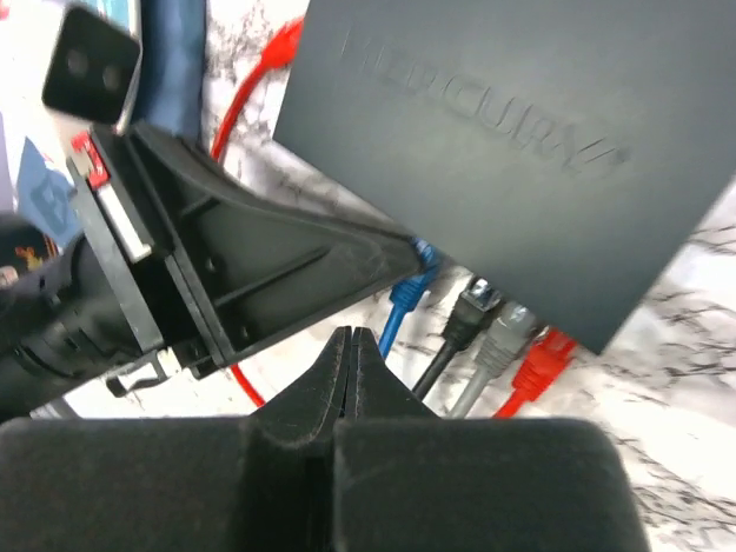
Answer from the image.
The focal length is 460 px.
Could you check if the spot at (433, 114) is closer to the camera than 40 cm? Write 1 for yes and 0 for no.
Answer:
1
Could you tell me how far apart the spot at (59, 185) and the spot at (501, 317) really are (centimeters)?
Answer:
I get 40.9 cm.
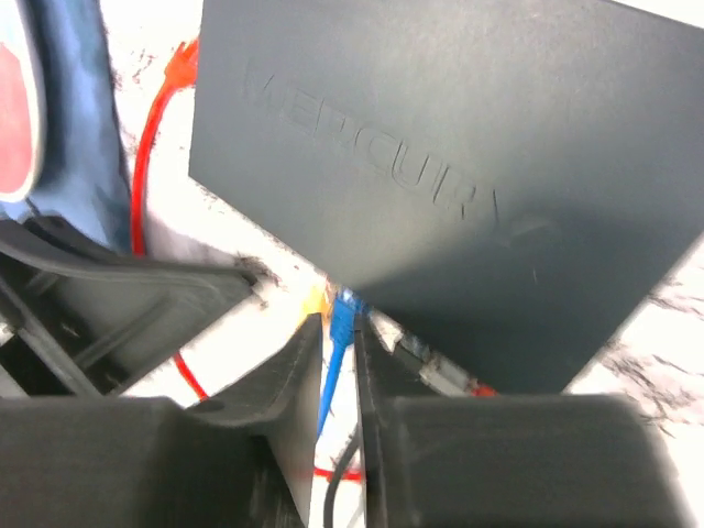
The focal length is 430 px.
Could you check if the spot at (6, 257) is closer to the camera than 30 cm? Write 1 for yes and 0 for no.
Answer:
1
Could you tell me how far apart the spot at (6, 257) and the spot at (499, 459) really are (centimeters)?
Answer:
I get 22.8 cm.
